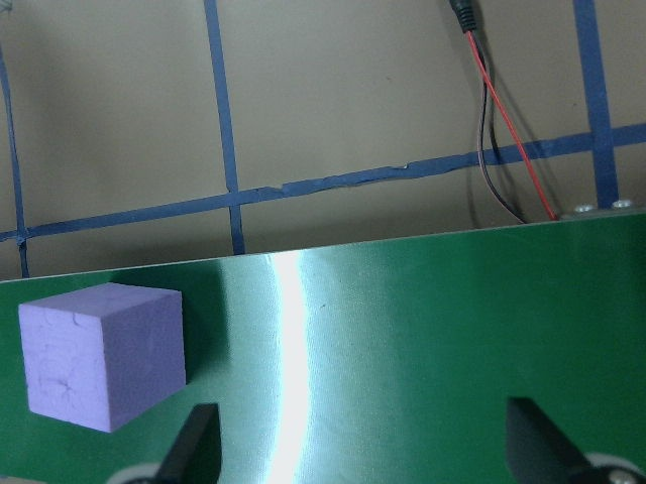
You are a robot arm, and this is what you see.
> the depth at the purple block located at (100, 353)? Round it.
About 24 centimetres.
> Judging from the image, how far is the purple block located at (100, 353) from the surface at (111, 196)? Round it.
About 20 centimetres.
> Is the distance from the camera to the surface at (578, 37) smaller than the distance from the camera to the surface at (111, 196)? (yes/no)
Yes.
